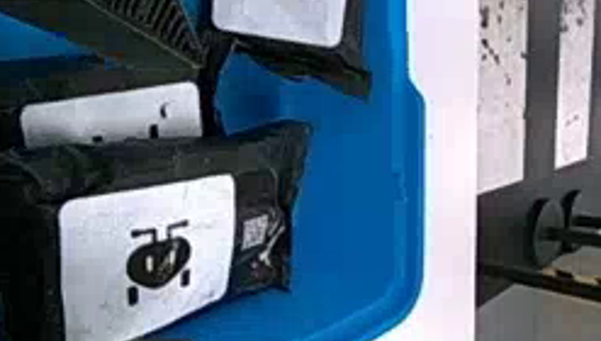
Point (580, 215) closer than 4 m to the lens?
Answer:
yes
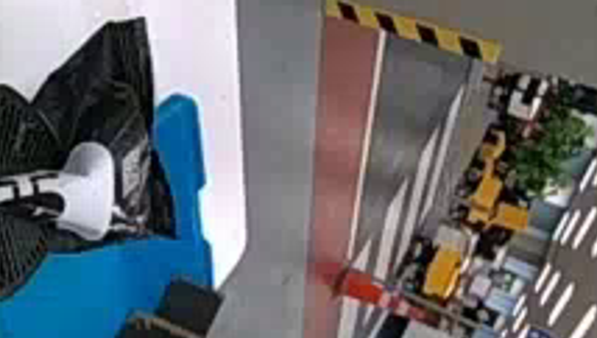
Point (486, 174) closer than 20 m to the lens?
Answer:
yes
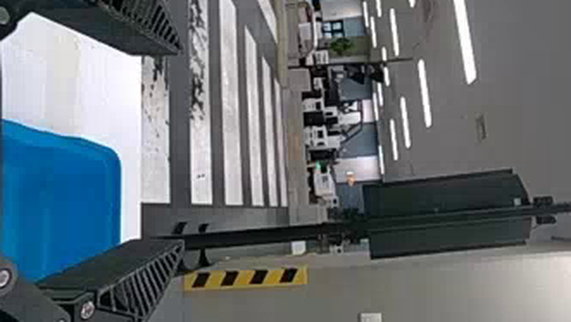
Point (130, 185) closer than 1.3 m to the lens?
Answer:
yes
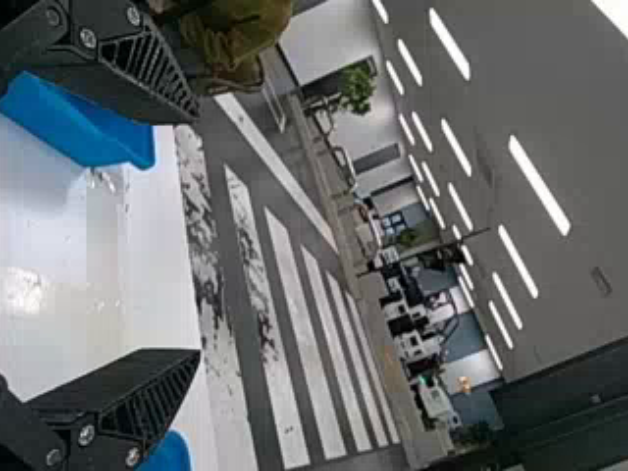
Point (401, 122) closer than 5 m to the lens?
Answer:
no
